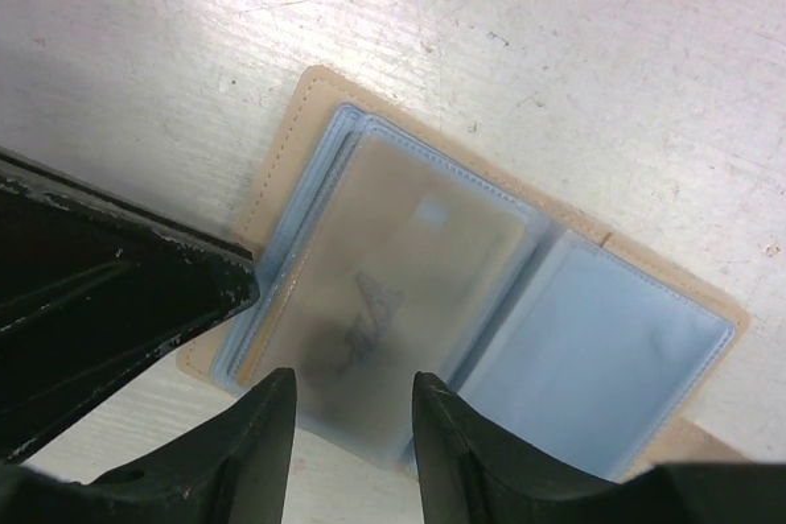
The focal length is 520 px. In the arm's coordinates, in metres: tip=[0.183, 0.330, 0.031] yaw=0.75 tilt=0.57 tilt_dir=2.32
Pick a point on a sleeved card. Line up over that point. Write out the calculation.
Sleeved card: at (393, 284)
Where the gripper would land: (353, 357)
Gap right in the picture ≈ 0.012 m
Gap up in the picture ≈ 0.023 m
Picture right, in the arm's axes = (cos(yaw), sin(yaw)) = (cos(0.75), sin(0.75)) = (0.732, 0.682)
Picture up, in the arm's axes = (-sin(yaw), cos(yaw)) = (-0.682, 0.732)
Move = gap right · picture right + gap up · picture up = 0.012 · (0.732, 0.682) + 0.023 · (-0.682, 0.732) = (-0.007, 0.025) m
New position = tip + move = (0.183, 0.330) + (-0.007, 0.025) = (0.176, 0.355) m
Length of the move = √((-0.007)² + 0.025²) = 0.026 m
Lined up to begin with (within 0.02 m)? 0.026 ≥ 0.02, so no
